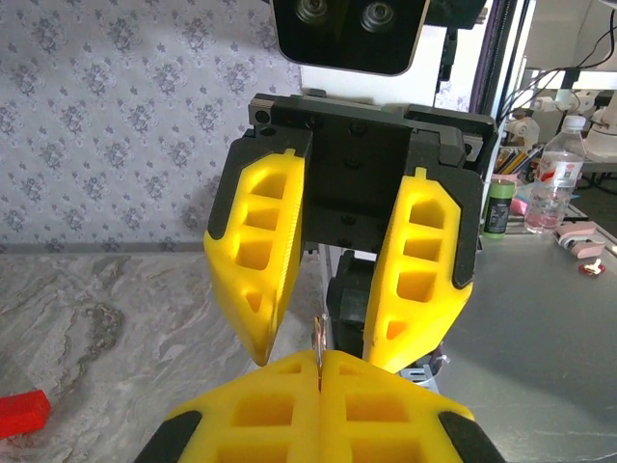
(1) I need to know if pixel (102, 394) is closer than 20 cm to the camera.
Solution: no
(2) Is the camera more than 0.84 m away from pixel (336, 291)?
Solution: no
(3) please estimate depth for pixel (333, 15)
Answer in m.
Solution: It's about 0.115 m away.
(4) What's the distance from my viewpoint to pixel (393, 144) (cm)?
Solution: Depth: 14.0 cm.
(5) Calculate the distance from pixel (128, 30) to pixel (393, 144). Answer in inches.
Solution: Straight line: 24.2 in.
